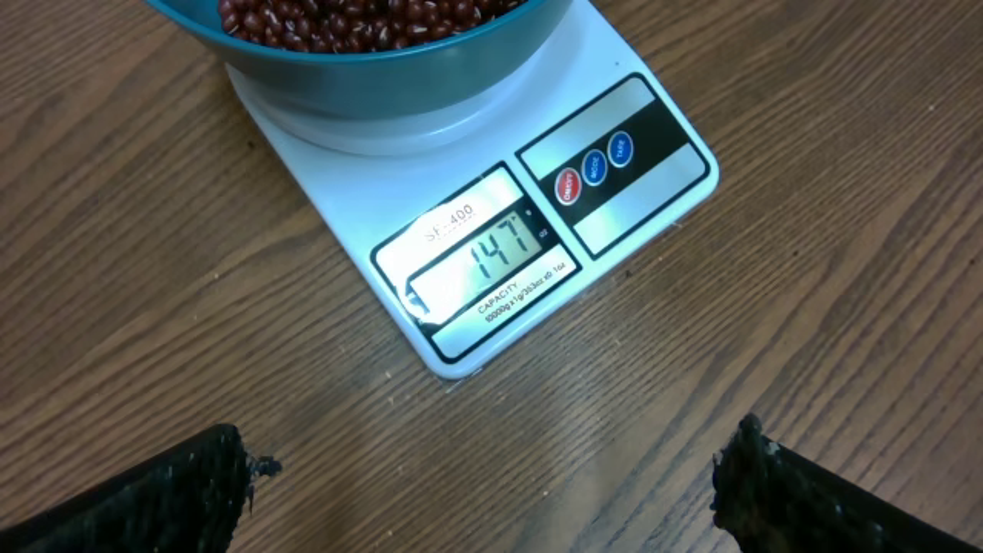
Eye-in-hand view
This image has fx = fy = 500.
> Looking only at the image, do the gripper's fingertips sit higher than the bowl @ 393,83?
No.
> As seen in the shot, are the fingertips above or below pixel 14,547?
The fingertips appear above pixel 14,547 in the shot.
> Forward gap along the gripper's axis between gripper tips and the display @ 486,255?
Around 0.115 metres forward.
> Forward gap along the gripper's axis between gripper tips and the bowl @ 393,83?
Around 0.083 metres forward.
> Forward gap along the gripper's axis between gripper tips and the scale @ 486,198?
Around 0.128 metres forward.
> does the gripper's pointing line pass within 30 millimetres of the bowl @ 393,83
no
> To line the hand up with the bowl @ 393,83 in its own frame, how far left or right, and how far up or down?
Move the gripper 0.028 metres left and 0.059 metres up.
